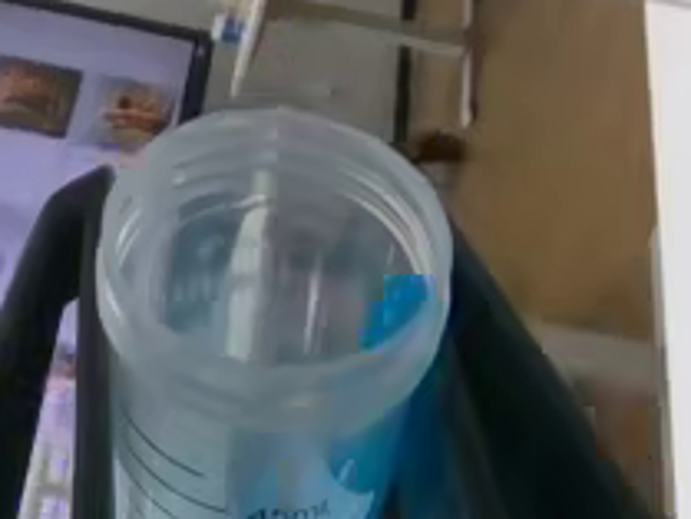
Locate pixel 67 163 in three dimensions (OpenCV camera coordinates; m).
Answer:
(-0.820, -0.283, 3.066)

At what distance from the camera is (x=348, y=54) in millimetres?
3982

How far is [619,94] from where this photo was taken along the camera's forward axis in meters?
2.238

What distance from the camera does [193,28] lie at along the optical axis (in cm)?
370.9

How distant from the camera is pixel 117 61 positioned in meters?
3.262

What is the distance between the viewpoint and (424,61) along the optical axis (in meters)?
3.770

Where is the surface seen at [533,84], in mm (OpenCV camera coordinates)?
(442, -426, 2720)

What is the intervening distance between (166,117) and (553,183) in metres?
1.270

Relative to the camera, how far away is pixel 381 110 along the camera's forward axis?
390.2 cm

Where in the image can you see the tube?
(252, 428)

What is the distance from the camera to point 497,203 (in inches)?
111.10

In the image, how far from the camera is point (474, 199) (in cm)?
301.2

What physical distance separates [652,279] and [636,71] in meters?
0.470
